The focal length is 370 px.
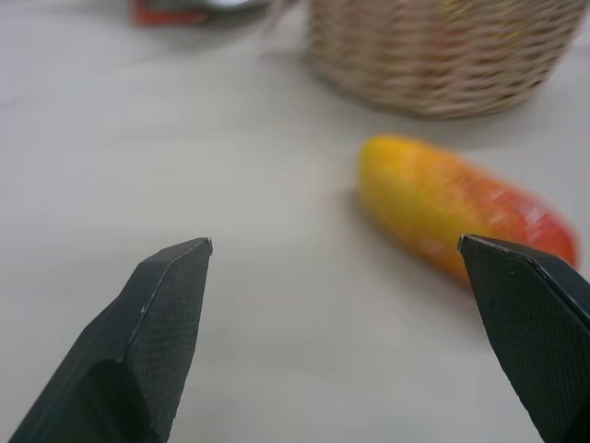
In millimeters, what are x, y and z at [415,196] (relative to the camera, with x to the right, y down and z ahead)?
(54, -12, 162)

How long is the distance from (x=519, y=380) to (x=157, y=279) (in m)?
0.077

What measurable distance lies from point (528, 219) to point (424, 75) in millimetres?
128

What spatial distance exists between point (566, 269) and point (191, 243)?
0.084 m

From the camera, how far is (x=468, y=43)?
0.695ft

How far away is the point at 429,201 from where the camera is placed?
15.9 centimetres

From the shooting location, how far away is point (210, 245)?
0.103 meters

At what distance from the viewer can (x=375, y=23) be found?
0.758ft

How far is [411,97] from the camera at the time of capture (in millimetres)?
246

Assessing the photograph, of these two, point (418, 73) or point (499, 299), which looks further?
point (418, 73)

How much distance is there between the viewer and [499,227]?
14.7cm

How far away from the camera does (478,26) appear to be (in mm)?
205

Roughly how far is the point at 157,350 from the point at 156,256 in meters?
0.022

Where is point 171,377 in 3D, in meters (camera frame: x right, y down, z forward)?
(-0.024, 0.030, 0.071)

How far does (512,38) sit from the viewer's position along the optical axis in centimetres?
20.7

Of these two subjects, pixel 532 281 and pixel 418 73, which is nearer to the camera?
pixel 532 281

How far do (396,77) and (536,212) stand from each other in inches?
5.39

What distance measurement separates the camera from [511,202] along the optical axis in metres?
0.151

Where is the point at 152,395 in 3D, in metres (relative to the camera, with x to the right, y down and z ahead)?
(-0.025, 0.030, 0.063)

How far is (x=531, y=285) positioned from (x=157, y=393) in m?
0.074

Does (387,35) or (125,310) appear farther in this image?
(387,35)
